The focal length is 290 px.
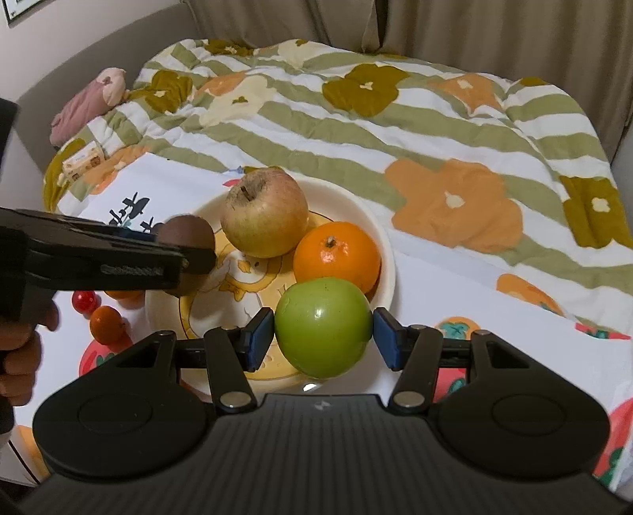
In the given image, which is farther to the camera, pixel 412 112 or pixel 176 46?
pixel 176 46

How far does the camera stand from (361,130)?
66.5cm

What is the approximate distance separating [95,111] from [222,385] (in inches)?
48.73

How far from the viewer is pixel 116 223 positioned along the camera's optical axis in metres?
0.324

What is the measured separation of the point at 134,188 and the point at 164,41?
1308 mm

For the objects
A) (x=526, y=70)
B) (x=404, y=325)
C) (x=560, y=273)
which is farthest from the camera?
(x=526, y=70)

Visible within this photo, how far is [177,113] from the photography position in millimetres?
870

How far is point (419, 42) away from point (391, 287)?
113.3 cm

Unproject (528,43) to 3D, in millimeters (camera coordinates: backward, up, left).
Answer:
(-666, 723, -748)

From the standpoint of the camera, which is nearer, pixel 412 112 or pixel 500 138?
pixel 500 138

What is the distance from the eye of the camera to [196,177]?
0.357 meters

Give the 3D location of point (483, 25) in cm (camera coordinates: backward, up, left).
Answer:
(-71.5, 79.1, -58.9)

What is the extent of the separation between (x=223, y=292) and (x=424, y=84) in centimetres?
72.2

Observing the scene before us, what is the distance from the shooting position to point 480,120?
0.591m

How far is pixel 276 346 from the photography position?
20.7 cm

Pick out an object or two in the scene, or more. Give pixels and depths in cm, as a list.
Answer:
- yellow-red apple (264,212): 20.8 cm
- green apple (323,325): 12.2 cm
- red cherry tomato (85,301): 23.3 cm
- orange (336,256): 19.3 cm
- kiwi (186,234): 20.2 cm
- pink soft toy (87,103): 76.9 cm

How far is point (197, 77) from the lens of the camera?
99.0 centimetres

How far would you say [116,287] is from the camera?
10.8cm
